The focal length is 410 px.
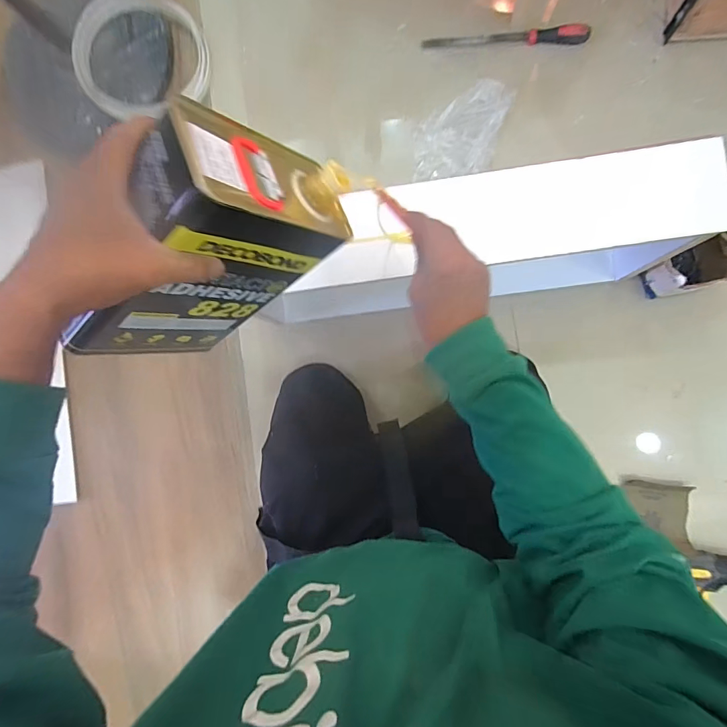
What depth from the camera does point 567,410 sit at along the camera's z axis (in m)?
0.866

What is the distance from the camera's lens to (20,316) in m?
0.262

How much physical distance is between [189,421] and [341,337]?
0.361 meters

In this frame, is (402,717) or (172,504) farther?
(172,504)

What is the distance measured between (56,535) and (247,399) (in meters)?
0.504

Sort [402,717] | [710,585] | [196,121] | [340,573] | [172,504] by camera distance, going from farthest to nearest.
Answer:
[172,504]
[710,585]
[340,573]
[196,121]
[402,717]

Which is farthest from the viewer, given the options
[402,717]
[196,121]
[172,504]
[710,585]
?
[172,504]

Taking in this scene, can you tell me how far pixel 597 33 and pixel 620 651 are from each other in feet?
3.200

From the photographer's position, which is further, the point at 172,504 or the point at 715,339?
the point at 172,504

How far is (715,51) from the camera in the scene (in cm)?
72.2

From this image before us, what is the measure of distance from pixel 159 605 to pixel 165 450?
0.987ft

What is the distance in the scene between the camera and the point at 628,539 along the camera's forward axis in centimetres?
29.7

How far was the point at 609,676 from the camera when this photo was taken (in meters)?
0.237

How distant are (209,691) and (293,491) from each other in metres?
0.300

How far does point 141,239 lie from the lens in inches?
10.90

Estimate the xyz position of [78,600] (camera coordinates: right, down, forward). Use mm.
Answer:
(-593, 493, 861)

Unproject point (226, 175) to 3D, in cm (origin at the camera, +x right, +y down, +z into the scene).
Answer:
(-9.6, -13.2, 28.9)

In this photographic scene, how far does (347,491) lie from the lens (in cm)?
54.9

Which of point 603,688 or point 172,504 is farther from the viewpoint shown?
point 172,504

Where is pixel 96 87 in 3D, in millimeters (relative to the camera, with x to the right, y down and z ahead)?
(-539, -558, 838)

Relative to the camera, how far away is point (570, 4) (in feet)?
2.539

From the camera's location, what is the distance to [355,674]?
263mm

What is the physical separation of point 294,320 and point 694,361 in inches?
28.29
